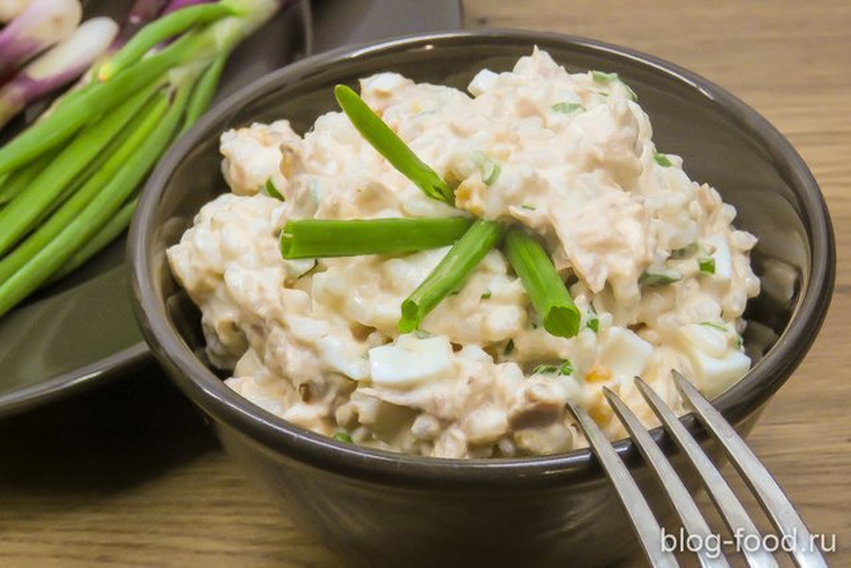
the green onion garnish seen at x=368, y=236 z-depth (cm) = 34
